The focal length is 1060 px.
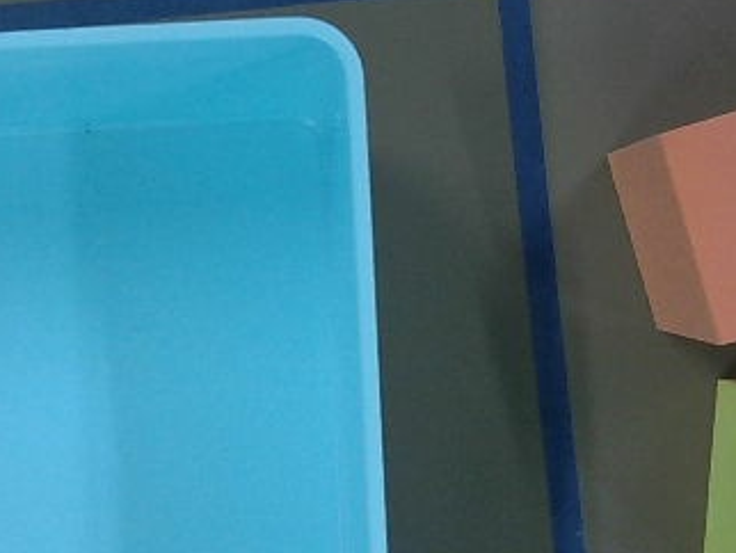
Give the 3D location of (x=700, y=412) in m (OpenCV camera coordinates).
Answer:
(0.110, 0.045, 0.359)

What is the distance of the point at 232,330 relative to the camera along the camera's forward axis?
0.352 meters

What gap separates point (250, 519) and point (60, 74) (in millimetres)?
161

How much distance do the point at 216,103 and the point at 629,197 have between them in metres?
0.135

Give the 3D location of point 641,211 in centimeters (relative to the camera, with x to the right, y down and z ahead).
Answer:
(8.6, -2.1, 33.7)

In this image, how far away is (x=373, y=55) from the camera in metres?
0.352

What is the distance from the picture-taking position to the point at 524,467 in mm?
358

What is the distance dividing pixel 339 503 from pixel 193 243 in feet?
0.324

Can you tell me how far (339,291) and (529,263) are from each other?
6.7 cm

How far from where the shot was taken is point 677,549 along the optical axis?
0.360 m

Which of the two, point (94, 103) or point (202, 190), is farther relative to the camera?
point (202, 190)

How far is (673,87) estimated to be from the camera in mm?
354

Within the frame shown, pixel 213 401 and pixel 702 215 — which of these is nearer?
pixel 702 215

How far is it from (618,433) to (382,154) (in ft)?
0.397

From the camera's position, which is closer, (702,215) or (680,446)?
(702,215)

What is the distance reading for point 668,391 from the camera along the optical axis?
0.358 meters

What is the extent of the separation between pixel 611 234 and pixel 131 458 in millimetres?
176

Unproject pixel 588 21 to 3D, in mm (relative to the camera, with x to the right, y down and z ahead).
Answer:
(73, -85, 352)

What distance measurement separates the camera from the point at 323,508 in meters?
0.355

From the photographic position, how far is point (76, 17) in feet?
1.142

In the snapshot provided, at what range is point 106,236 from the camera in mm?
349
